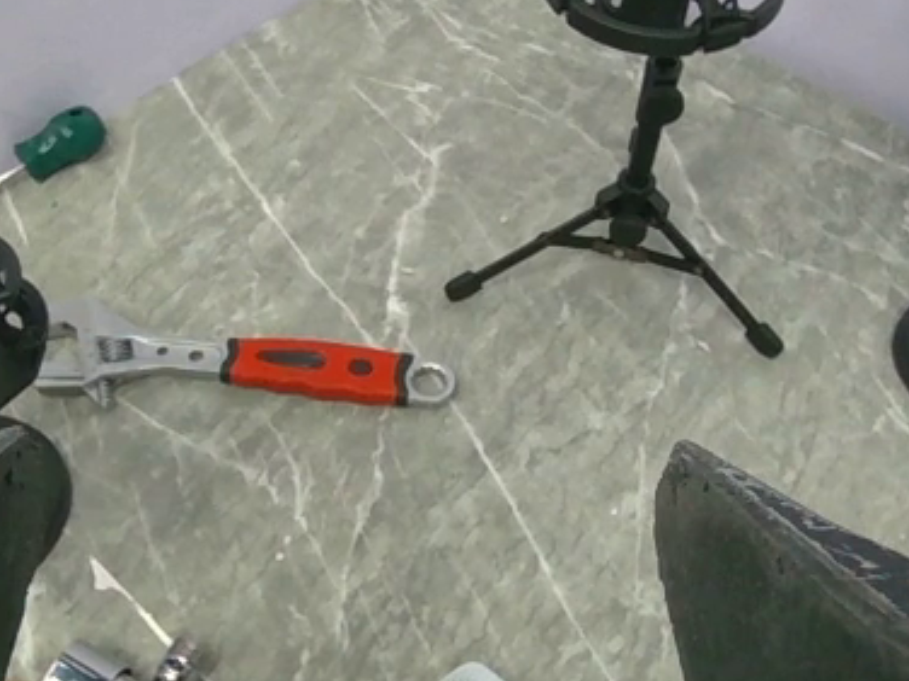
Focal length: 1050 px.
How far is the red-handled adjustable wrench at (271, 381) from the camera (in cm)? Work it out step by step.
Actual size ≈ 19.6 cm
Edges: (74, 347), (405, 405)
Apparent size = √((405 - 74)² + (405 - 347)²) = 336 px
Depth = focal length × actual size / apparent size = 1050 × 19.6 / 336 = 61.2 cm
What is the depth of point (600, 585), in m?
0.535
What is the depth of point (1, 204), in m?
0.699
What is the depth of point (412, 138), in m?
0.735
